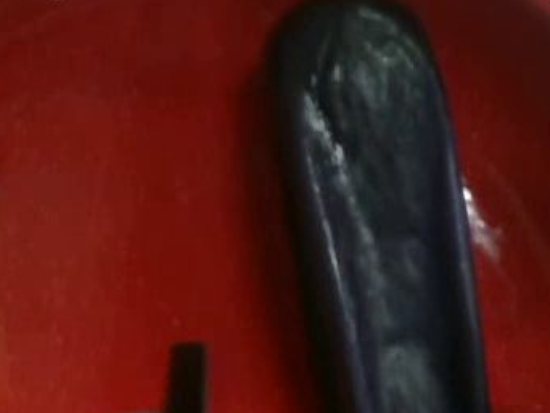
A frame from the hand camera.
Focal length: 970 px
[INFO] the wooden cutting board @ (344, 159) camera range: not found
[INFO] point (520, 225) camera depth: 0.24 m
[INFO] the eggplant @ (385, 265) camera distance: 0.22 m
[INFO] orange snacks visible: no
